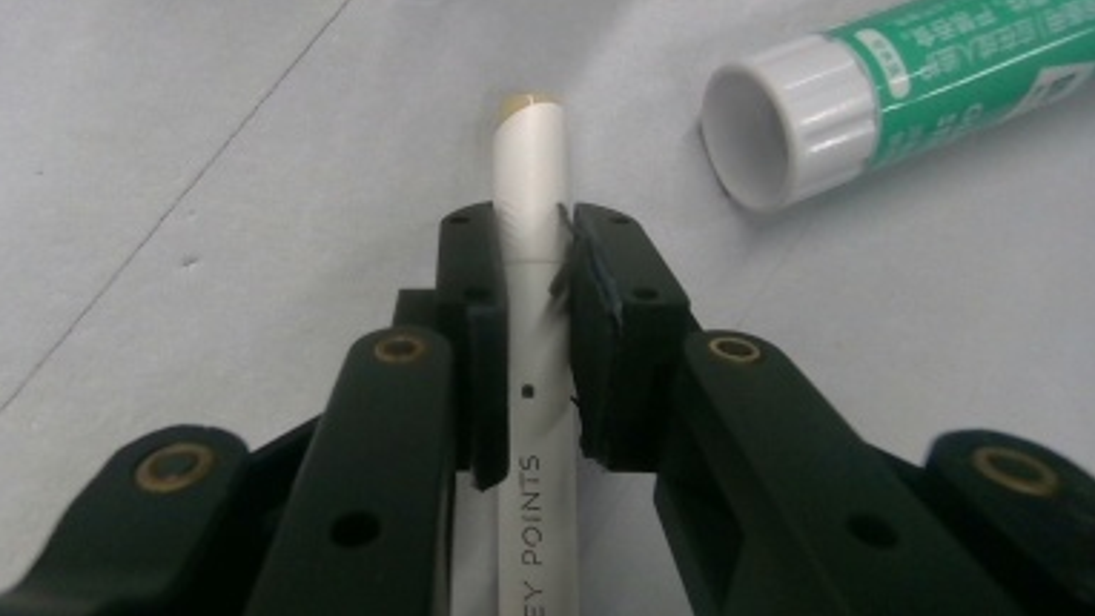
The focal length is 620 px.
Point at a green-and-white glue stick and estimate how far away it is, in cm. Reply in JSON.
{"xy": [867, 93], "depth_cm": 9.0}
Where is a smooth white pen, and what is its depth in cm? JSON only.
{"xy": [537, 531], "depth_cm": 9.1}
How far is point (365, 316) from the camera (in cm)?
10.7
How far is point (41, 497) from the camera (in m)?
0.10
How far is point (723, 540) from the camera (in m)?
0.07
